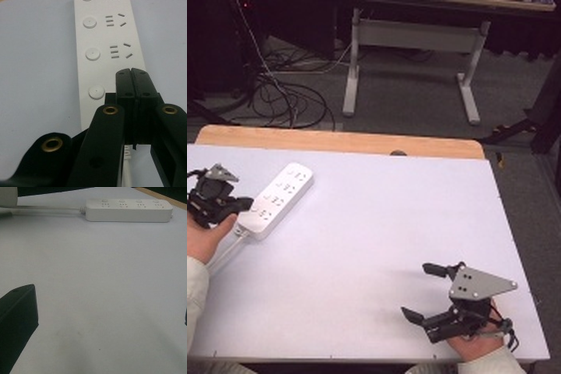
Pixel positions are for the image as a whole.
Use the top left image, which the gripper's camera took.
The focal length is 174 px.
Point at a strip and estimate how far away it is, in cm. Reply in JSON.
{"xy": [109, 39], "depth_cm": 18.8}
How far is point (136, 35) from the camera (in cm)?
19.0
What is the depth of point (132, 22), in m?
0.197
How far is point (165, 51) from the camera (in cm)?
21.8
